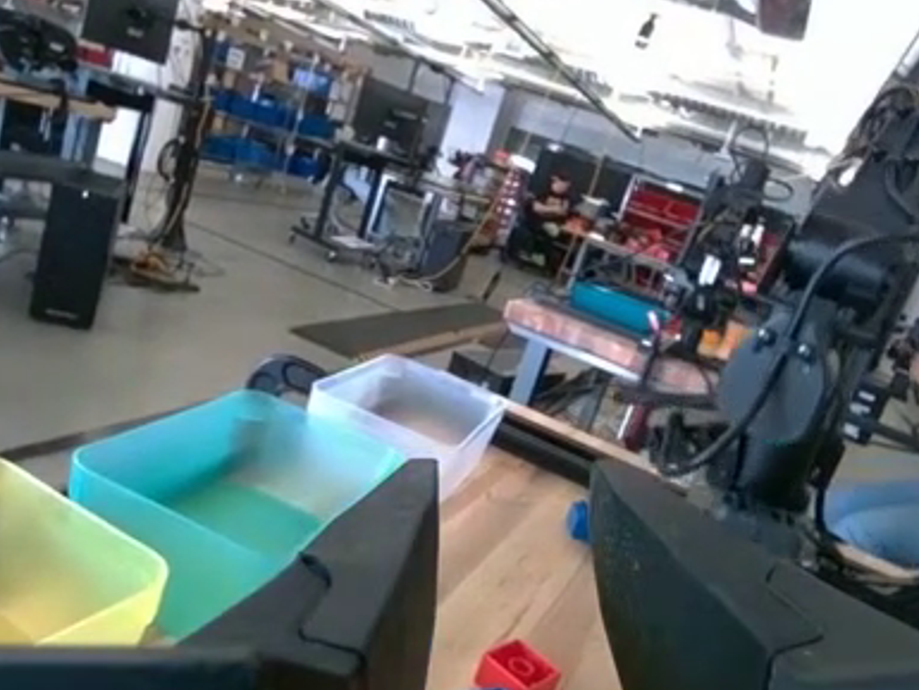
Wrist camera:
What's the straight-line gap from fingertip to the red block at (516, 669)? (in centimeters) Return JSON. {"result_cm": 33.0}
